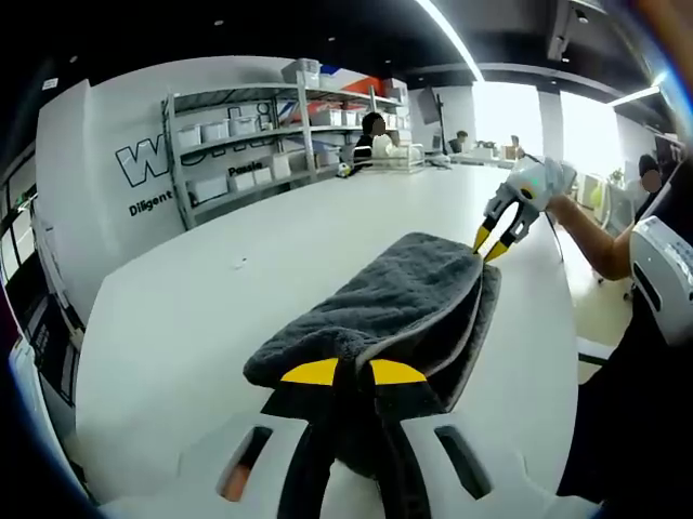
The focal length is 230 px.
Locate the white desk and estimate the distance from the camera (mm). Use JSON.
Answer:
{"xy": [217, 314], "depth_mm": 310}

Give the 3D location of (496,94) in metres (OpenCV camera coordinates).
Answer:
(3.364, -3.807, 3.467)

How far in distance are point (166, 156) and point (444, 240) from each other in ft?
8.79

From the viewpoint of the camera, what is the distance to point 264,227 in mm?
662

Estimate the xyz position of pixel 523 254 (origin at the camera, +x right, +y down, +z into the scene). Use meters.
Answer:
(0.332, -0.008, 0.352)

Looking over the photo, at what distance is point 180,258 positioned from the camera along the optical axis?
539 millimetres

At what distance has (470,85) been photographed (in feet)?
12.21

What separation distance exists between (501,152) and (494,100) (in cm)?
218.2

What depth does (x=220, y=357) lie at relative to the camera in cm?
23.1

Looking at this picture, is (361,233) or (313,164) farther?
(313,164)

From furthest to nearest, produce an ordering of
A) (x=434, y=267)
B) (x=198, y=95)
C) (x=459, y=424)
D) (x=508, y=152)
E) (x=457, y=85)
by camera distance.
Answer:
(x=457, y=85) → (x=508, y=152) → (x=198, y=95) → (x=434, y=267) → (x=459, y=424)

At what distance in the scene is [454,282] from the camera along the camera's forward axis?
0.27 m

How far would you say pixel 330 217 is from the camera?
0.66 m

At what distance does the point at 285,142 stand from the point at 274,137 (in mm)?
176

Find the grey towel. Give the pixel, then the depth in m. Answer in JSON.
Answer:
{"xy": [401, 303], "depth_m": 0.246}

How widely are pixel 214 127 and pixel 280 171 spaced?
39.51 inches

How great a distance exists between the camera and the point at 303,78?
211.9 cm

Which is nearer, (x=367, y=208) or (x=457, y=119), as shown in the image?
(x=367, y=208)

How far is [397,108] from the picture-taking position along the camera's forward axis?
4.27 metres
